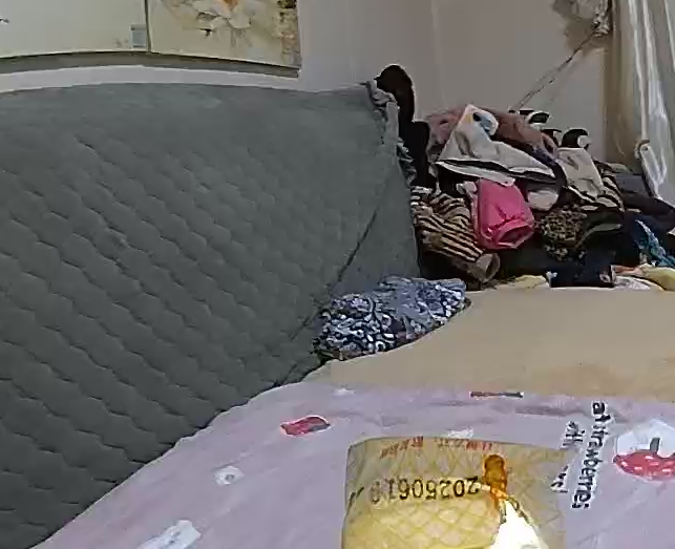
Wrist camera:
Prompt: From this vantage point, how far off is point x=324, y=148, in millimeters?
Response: 1530 mm

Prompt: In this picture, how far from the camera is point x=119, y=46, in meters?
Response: 1.259 m

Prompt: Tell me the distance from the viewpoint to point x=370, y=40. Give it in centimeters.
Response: 221.0 cm

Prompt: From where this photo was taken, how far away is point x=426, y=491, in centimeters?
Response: 11.1 cm

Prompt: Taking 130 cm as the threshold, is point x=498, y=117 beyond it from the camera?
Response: yes

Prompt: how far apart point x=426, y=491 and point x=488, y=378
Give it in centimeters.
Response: 91.4 cm

